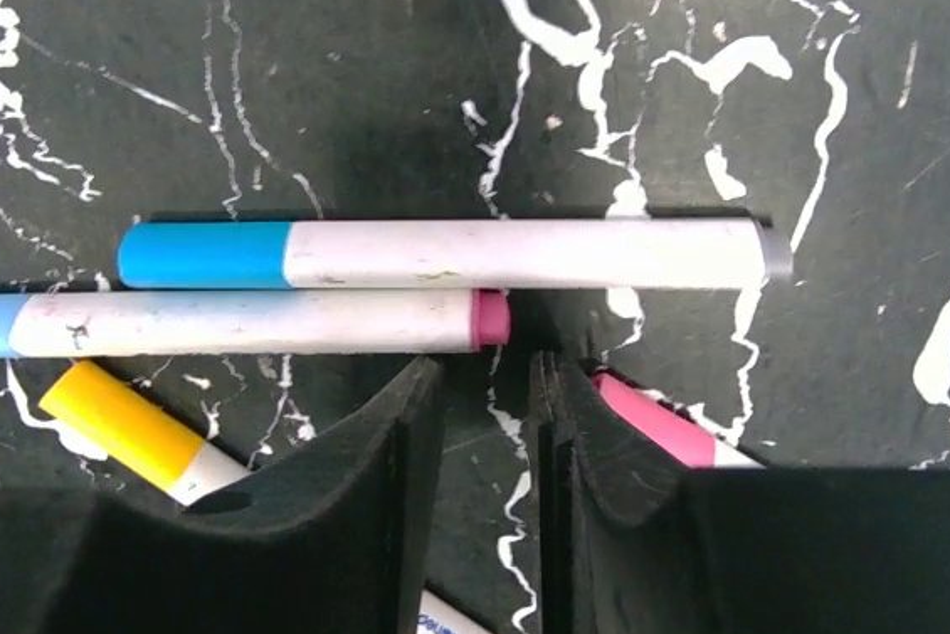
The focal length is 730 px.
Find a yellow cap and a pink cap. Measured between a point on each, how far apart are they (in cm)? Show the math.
Yellow cap: pixel (86, 401), depth ≈ 14.4 cm
Pink cap: pixel (491, 308), depth ≈ 13.9 cm
Gap across the image ≈ 8.3 cm
Depth gap = 14.4 - 13.9 = 0.5 cm
Distance = √(gap across the image² + depth gap²) = √(8.3² + 0.5²) = 8.3 cm
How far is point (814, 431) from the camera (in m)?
0.160
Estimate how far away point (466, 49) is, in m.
0.126
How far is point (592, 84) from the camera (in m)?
0.129
